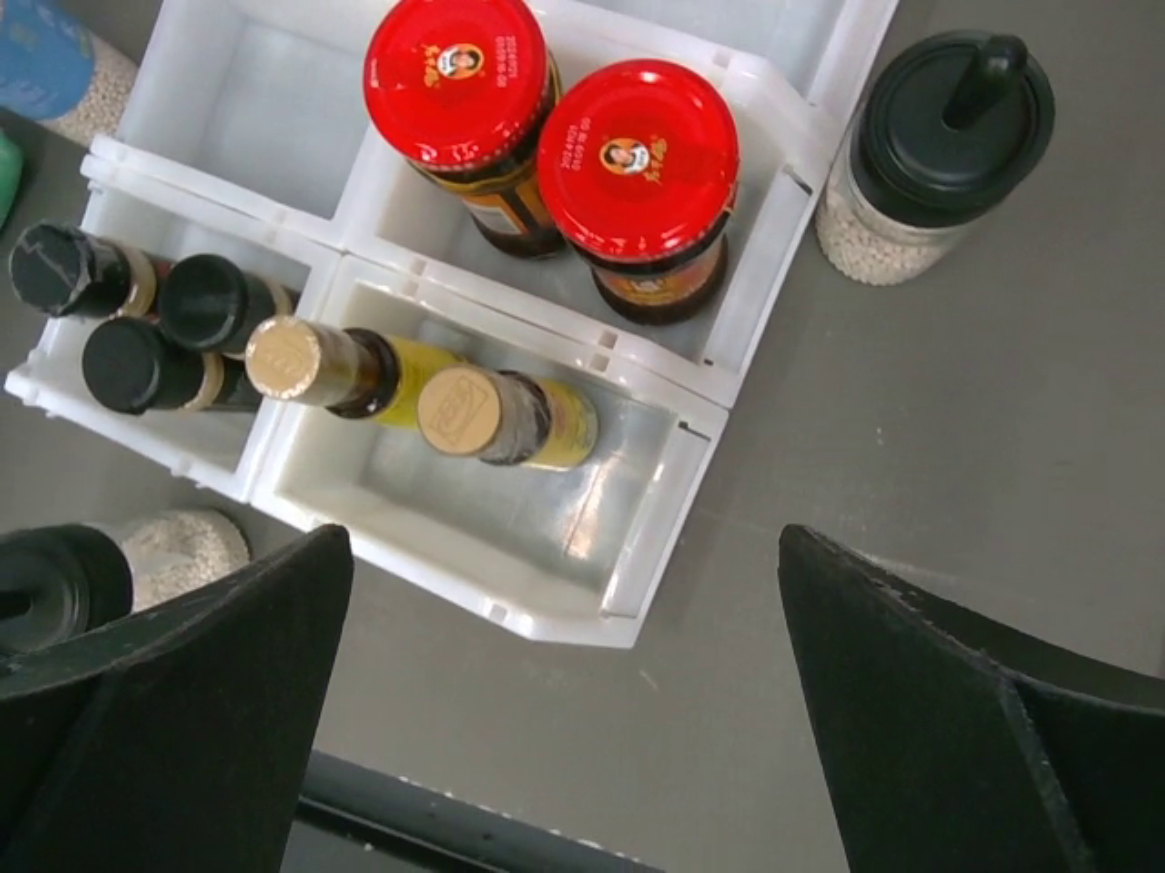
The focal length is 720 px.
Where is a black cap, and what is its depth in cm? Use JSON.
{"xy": [956, 122], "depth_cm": 23.6}
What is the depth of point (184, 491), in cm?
40.9
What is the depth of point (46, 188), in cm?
42.9
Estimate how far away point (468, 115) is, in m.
0.24
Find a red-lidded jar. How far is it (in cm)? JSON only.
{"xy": [463, 90], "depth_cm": 23.9}
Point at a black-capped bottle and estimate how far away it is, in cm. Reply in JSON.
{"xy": [66, 271], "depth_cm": 29.8}
